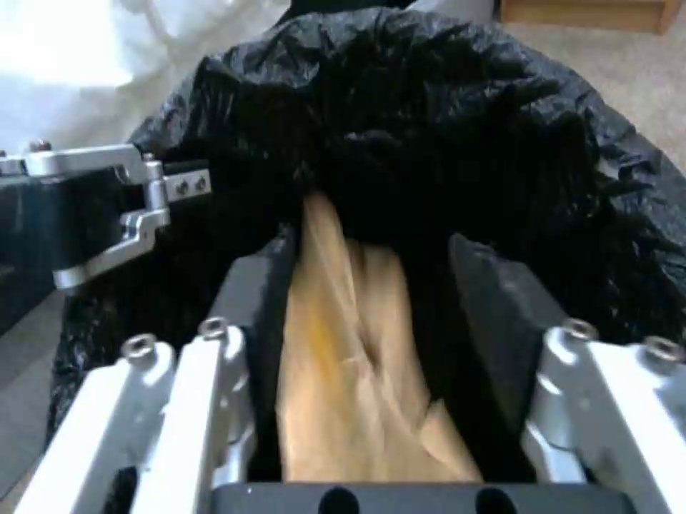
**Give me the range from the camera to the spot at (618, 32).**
Close to 87.2 cm.

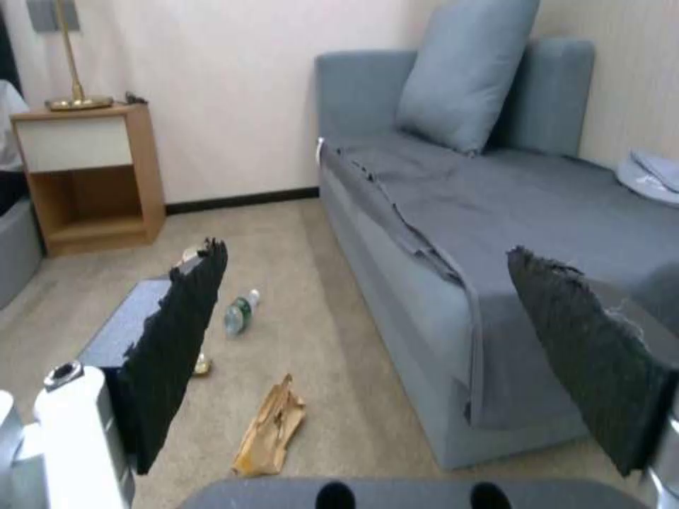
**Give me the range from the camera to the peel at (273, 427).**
Close to 70.4 cm.

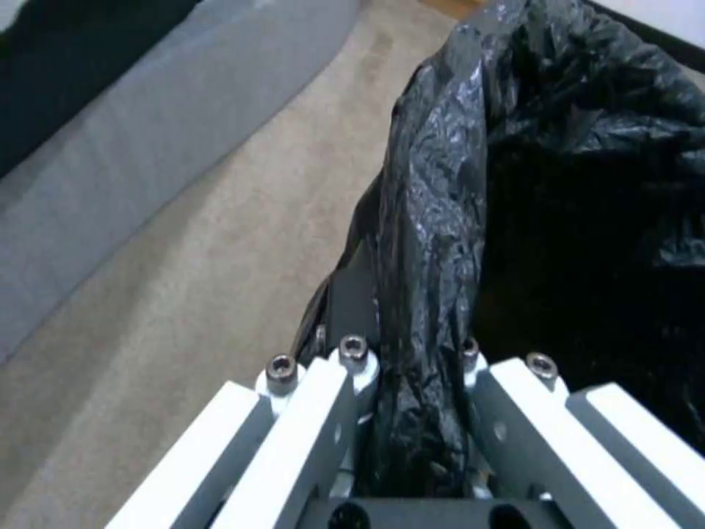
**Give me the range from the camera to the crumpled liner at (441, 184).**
Close to 11.0 cm.

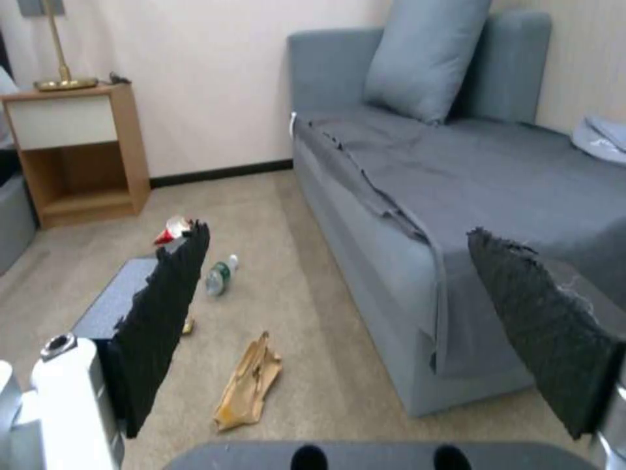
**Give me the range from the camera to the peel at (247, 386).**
Close to 68.7 cm.

